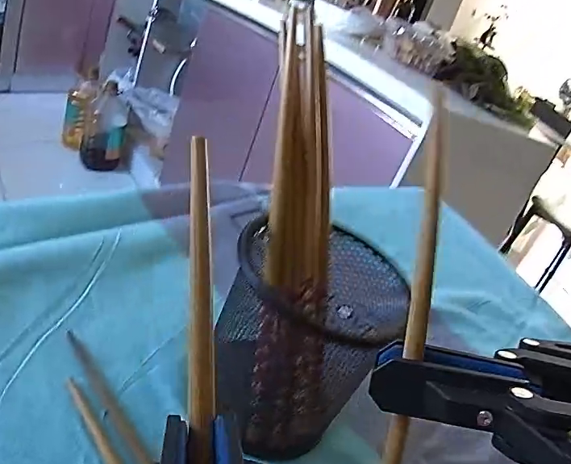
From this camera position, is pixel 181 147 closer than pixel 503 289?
No

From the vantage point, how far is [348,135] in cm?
94.5

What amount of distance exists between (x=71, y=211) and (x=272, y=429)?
0.20 m

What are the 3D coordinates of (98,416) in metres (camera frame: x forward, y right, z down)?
(0.214, -0.088, 0.088)

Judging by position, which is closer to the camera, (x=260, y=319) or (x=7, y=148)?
(x=260, y=319)

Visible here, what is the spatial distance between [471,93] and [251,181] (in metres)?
0.57

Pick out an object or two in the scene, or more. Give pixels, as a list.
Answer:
- bamboo chopstick [201,298]
- black mesh cup [314,339]

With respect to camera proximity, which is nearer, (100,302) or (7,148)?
(100,302)

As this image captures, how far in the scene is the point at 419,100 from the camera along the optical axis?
80.5 cm

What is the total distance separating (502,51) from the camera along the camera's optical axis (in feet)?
14.79

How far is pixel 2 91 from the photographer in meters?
2.06

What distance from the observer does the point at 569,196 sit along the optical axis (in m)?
4.34

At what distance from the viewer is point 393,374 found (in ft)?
0.49

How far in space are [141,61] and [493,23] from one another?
3.98 metres

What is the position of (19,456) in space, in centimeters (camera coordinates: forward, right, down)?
(18.0, -11.6, 9.8)

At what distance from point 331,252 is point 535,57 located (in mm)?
5570

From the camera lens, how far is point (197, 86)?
141.8cm

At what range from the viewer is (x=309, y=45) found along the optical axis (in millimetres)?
240
